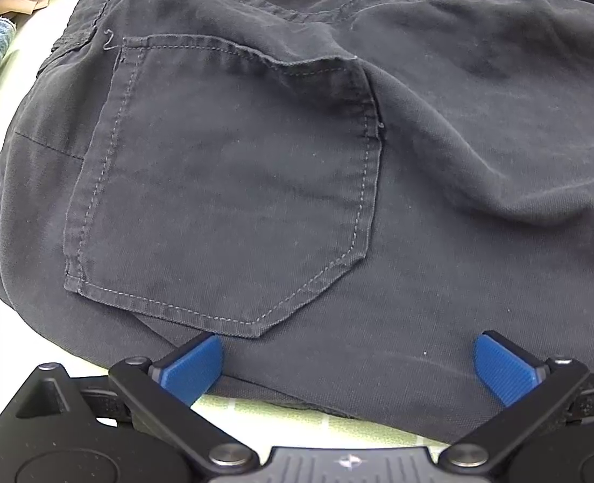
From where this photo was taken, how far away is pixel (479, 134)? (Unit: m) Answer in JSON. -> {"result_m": 0.145}
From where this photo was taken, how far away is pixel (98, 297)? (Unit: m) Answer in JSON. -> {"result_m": 0.164}
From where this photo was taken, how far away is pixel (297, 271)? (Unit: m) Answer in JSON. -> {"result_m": 0.154}
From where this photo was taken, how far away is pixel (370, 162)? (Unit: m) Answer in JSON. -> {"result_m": 0.153}
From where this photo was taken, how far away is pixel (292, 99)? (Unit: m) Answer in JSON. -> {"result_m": 0.159}
